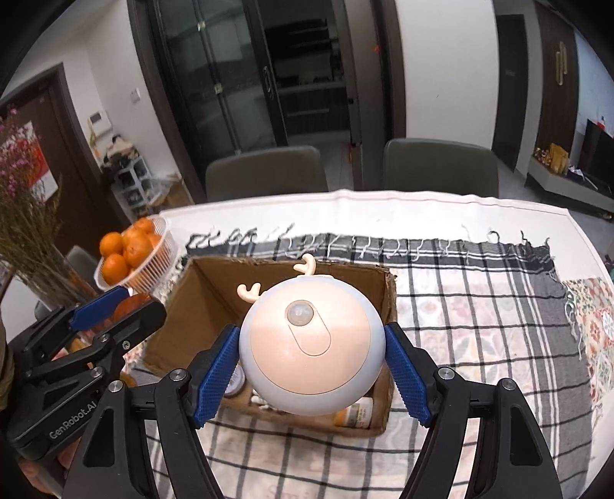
Question: Is the separation between the cloth at (480,299) and the camera under 0.19 m? True or false?
Answer: false

Question: Which is closer to the camera if you compare the antlered round toy at (311,346) and pixel (416,447)?
Answer: antlered round toy at (311,346)

Question: How far do you reckon the antlered round toy at (311,346) is from the cloth at (480,299) (m)?
Answer: 0.365

Question: Any idea how far pixel (416,447) is from pixel (422,189) (m)?
Answer: 0.593

Question: Is pixel (226,373) or pixel (422,189) the nearer one?
Answer: pixel (226,373)

Question: Order pixel (187,132) and pixel (311,217) by distance to the camera: which is closest?
Answer: pixel (311,217)

Question: So how far away from us is pixel (134,167) in this picture (m)?
Answer: 1.309

